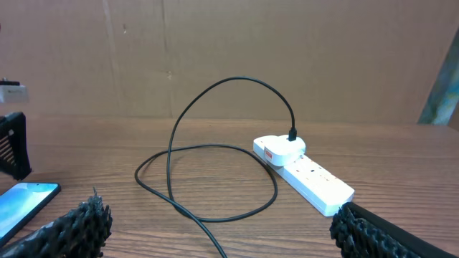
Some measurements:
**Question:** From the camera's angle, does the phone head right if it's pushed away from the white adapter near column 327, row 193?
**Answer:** no

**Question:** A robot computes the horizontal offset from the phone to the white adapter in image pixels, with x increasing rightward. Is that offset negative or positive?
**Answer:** positive

